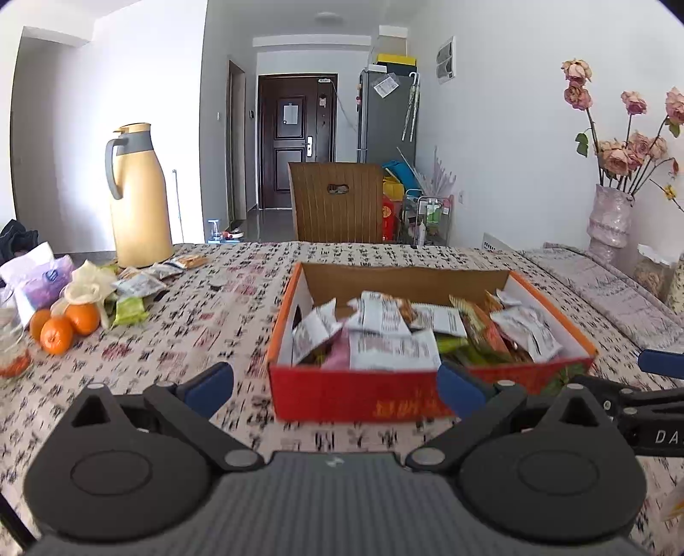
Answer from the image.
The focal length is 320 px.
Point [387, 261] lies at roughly 65.7 centimeters from the camera.
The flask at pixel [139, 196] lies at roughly 54.3 centimeters from the camera.
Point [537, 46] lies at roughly 85.7 centimeters from the camera.
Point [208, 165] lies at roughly 266.2 centimeters from the camera.
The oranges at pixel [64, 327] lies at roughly 31.0 centimeters from the camera.
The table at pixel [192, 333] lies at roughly 38.8 centimeters from the camera.
